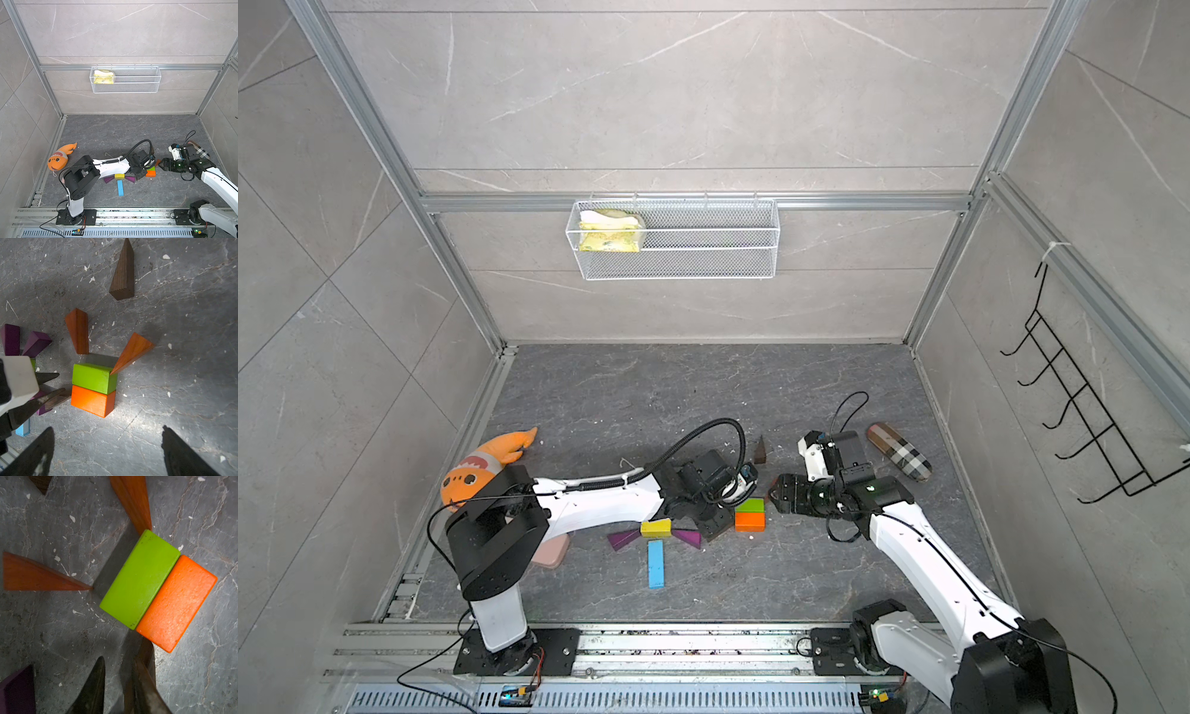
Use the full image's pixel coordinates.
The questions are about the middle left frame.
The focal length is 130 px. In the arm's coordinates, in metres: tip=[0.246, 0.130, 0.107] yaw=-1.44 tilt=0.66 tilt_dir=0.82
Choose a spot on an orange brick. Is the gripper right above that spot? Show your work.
Orange brick: at (91, 400)
Where the gripper would land: (143, 399)
Error right in the picture: about -0.064 m
Error up in the picture: about -0.003 m
Picture right, in the arm's axes = (cos(yaw), sin(yaw)) = (cos(-1.44), sin(-1.44)) = (0.130, -0.991)
Picture up, in the arm's axes = (-sin(yaw), cos(yaw)) = (0.991, 0.130)
Move = error right * picture right + error up * picture up = -0.064 * (0.130, -0.991) + (-0.003) * (0.991, 0.130) = (-0.011, 0.063) m
Target = tip + move = (0.246, 0.130) + (-0.011, 0.063) = (0.235, 0.193) m
Length of the move = sqrt((-0.011)^2 + 0.063^2) = 0.064 m
Lined up (within 0.02 m)? 0.064 >= 0.02, so no
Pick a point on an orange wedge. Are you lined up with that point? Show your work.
Orange wedge: at (133, 353)
Where the gripper would land: (143, 399)
Error right in the picture: about -0.005 m
Error up in the picture: about 0.057 m
Picture right, in the arm's axes = (cos(yaw), sin(yaw)) = (cos(-1.44), sin(-1.44)) = (0.130, -0.991)
Picture up, in the arm's axes = (-sin(yaw), cos(yaw)) = (0.991, 0.130)
Move = error right * picture right + error up * picture up = -0.005 * (0.130, -0.991) + 0.057 * (0.991, 0.130) = (0.056, 0.012) m
Target = tip + move = (0.246, 0.130) + (0.056, 0.012) = (0.302, 0.142) m
Length of the move = sqrt(0.056^2 + 0.012^2) = 0.057 m
Lined up (within 0.02 m)? 0.057 >= 0.02, so no
